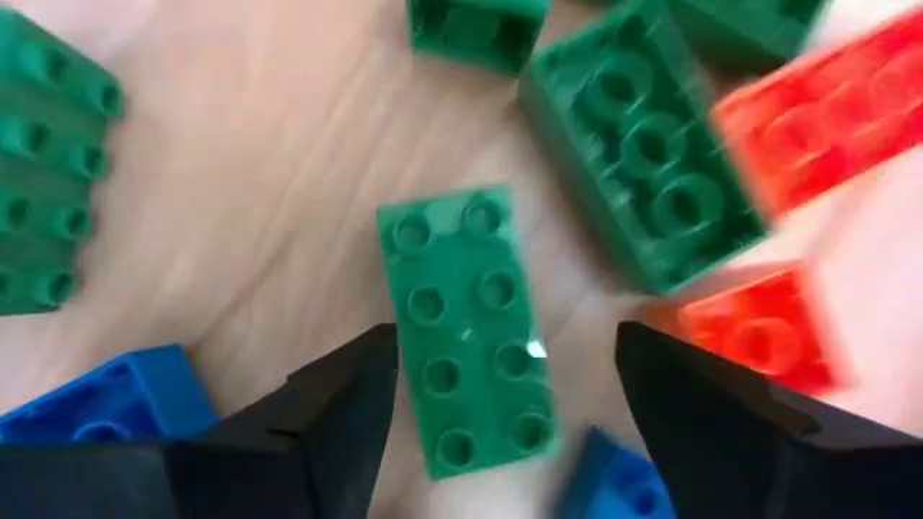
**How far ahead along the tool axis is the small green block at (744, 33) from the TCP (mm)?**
30

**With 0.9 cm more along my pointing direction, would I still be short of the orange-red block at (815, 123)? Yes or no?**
yes

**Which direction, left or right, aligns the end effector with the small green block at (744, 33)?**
right

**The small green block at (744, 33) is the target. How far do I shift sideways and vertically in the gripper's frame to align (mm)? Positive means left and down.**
[-57, -68]

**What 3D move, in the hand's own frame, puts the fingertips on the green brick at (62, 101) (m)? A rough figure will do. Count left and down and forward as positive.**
[0.10, -0.05, 0.02]

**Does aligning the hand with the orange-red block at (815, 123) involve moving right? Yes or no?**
yes

